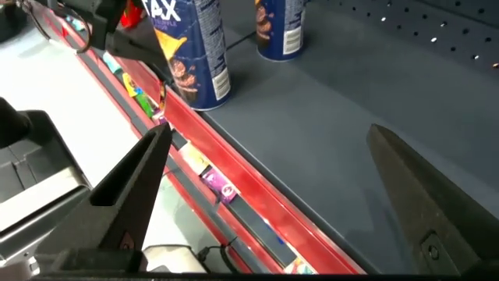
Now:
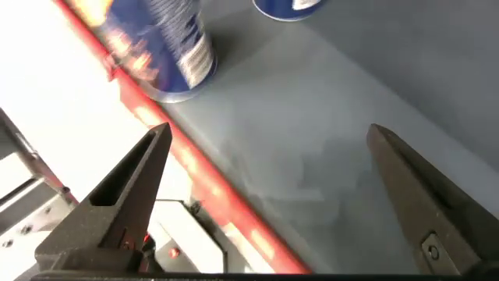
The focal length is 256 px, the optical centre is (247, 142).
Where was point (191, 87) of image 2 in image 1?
[217, 98]
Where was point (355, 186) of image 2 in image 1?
[327, 161]
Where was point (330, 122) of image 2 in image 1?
[311, 123]
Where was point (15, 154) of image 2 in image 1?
[68, 168]
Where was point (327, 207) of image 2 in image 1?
[308, 173]
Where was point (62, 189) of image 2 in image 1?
hidden
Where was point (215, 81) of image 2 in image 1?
[233, 99]
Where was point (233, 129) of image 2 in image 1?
[244, 126]
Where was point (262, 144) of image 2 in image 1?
[263, 135]
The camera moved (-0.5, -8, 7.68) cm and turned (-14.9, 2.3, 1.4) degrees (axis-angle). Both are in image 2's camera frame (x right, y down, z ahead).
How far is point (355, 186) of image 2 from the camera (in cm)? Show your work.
Same point in image 1: (327, 161)
Lens distortion: small
Without the rotation = (327, 161) rotated by (14.9, -2.3, -1.4) degrees = (317, 92)
Shift in y = 92 - 186 = -94 px
Pixels from centre = 92 - 142 = -50 px
Depth = (focal length * move down - pixels from centre * move ahead) / shift = (256 * (-8) - (-50) * 7.68) / (-94) = (-2048 - (-384)) / (-94) = -1664 / (-94) = 17.7 cm
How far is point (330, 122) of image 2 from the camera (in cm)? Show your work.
Same point in image 1: (311, 123)
Lens distortion: small
Without the rotation = (311, 123) rotated by (14.9, -2.3, -1.4) degrees = (302, 52)
Shift in y = 52 - 122 = -70 px
Pixels from centre = 52 - 142 = -90 px
Depth = (focal length * move down - pixels from centre * move ahead) / shift = (256 * (-8) - (-90) * 7.68) / (-70) = (-2048 - (-691.2)) / (-70) = -1356.8 / (-70) = 19.4 cm
